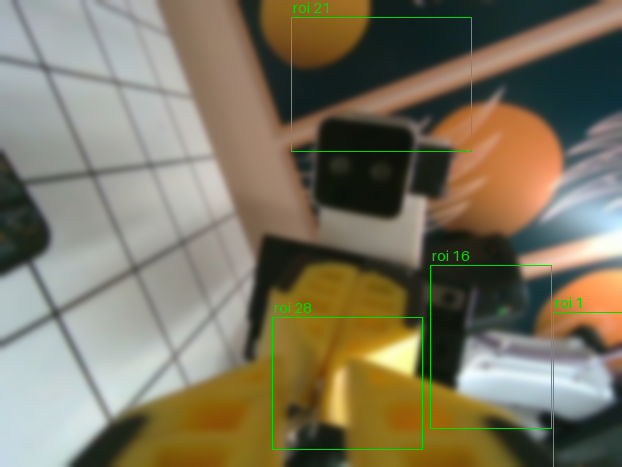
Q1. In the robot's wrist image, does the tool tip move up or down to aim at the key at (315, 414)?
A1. down

